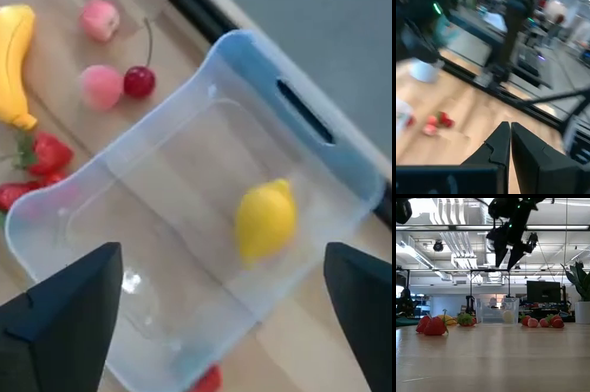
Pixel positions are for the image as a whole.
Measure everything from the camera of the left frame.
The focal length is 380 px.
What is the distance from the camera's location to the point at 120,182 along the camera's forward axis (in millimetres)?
297

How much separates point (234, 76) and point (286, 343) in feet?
0.690

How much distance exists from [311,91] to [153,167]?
12.8 centimetres

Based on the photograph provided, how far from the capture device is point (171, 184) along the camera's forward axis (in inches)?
11.77

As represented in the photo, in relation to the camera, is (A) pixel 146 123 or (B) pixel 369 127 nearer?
(A) pixel 146 123

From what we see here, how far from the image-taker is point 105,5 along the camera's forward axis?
29.3 cm

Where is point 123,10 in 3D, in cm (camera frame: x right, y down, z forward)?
(-6.0, -15.3, 31.7)

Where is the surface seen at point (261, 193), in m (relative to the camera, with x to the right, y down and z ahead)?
(0.046, -0.001, 0.270)

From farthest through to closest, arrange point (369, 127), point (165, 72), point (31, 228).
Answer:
point (369, 127), point (165, 72), point (31, 228)

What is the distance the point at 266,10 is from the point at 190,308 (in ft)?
3.734

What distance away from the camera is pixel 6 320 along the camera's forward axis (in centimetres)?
6.3

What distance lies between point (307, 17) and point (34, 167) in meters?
1.170

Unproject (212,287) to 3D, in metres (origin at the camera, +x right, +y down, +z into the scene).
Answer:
(0.013, 0.069, 0.291)

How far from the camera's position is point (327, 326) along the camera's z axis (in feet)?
0.971

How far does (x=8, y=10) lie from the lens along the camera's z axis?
28.5 cm

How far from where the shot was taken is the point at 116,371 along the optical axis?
208 mm

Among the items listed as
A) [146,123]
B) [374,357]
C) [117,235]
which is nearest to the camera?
[374,357]

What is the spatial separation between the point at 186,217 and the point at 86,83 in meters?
0.124

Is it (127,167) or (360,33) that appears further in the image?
(360,33)

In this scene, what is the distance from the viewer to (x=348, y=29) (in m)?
1.202

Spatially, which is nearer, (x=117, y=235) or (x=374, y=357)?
(x=374, y=357)

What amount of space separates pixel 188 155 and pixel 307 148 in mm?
95

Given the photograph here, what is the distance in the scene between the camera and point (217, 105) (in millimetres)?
310
